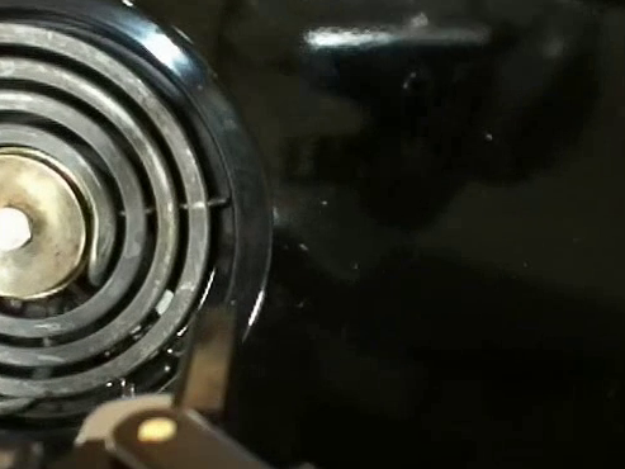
Question: Tell me the distance from the viewpoint to the coil burner located at 12,223.
A) 0.343 meters B) 0.051 meters C) 0.181 meters D) 0.096 meters
Answer: A

Question: What's the spatial distance between pixel 77,108 and the coil burner located at 12,223?
A) 0.088 meters B) 0.049 meters
Answer: B

Question: how far is pixel 536,180 from pixel 520,325 in real life
A) 0.033 meters B) 0.055 meters
Answer: B

Question: How far does pixel 410,151 lie from the point of view of this shot?
A) 0.344 meters B) 0.750 meters
Answer: A

Question: I'd like the distance from the camera to pixel 39,6.
A) 0.159 meters B) 0.338 meters
Answer: B

